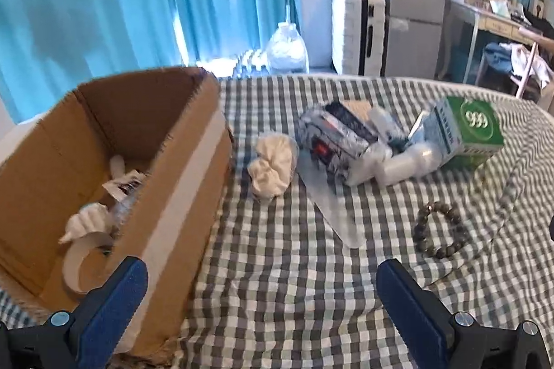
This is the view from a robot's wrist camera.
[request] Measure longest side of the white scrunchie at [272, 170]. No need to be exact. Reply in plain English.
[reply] At full length, the white scrunchie at [272, 170] measures close to 81 mm.
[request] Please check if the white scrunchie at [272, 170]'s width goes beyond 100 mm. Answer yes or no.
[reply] no
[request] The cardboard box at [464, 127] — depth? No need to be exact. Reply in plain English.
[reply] The distance from the camera to the cardboard box at [464, 127] is 271 mm.
